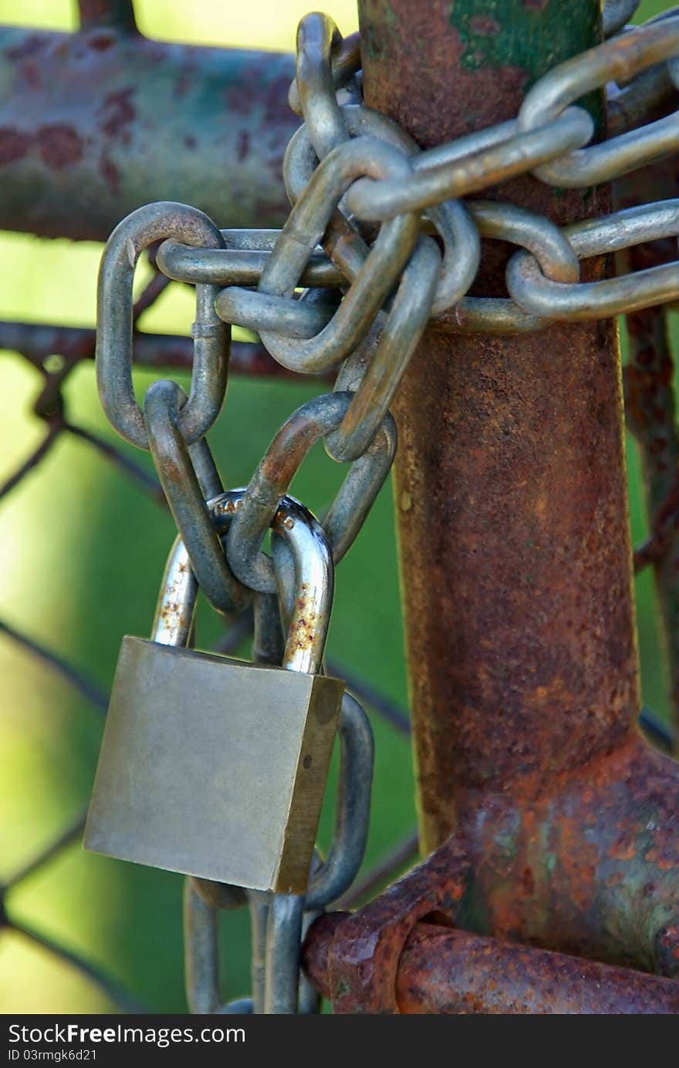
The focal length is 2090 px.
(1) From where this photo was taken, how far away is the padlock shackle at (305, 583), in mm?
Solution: about 403 millimeters
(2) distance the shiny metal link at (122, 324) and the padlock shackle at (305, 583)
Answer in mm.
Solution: about 61 millimeters
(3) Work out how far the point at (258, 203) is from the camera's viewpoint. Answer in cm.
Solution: about 48.5 centimeters
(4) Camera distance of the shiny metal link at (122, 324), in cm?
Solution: about 39.1 centimeters
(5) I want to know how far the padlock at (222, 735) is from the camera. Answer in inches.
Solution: about 16.2 inches
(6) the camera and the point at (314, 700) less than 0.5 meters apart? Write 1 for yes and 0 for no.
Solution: 1
